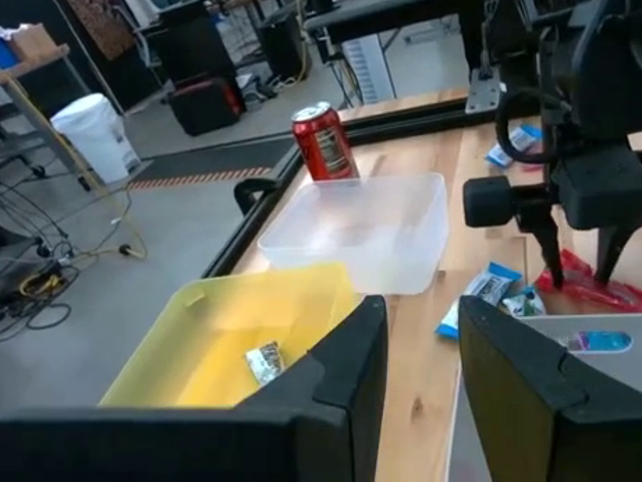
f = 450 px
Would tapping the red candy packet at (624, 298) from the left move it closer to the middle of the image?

no

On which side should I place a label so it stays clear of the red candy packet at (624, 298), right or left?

left

